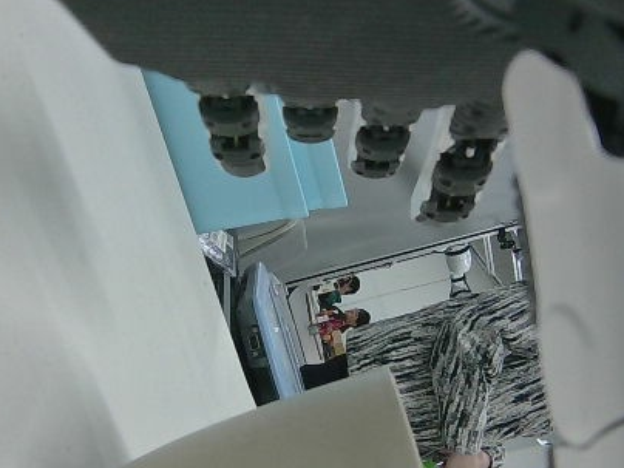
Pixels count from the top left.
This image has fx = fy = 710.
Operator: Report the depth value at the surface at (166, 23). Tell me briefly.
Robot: It's about 84 millimetres away.
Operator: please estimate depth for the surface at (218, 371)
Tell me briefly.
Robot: I'd say 471 millimetres.
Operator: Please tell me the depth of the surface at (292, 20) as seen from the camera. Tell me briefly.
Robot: Its depth is about 82 millimetres.
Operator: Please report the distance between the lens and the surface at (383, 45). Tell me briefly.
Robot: About 86 millimetres.
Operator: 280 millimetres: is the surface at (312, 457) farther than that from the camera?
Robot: no
